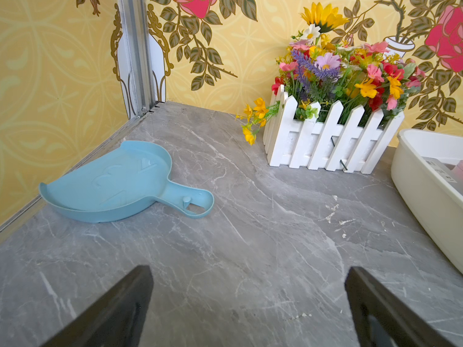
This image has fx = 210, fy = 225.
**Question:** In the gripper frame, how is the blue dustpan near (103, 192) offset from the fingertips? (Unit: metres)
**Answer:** 0.180 to the left, 0.064 down, 0.154 forward

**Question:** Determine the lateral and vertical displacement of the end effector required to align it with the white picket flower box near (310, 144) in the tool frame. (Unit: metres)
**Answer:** 0.110 to the right, 0.046 down

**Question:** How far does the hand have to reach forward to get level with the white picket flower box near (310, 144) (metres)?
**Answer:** 0.261

